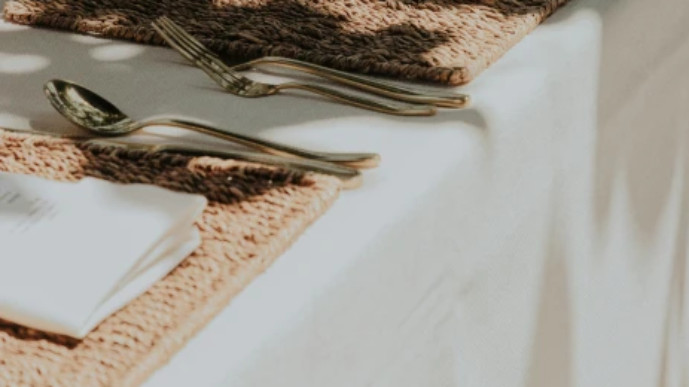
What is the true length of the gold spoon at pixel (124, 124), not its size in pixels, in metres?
0.19 metres
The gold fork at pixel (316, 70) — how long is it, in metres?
0.19 metres
